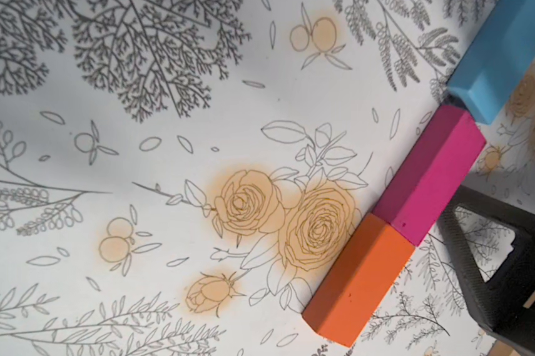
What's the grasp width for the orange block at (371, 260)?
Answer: approximately 0.030 metres
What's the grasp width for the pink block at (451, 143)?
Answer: approximately 0.030 metres
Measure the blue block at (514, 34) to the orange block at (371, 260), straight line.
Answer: approximately 0.116 metres
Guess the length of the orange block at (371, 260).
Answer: approximately 0.059 metres
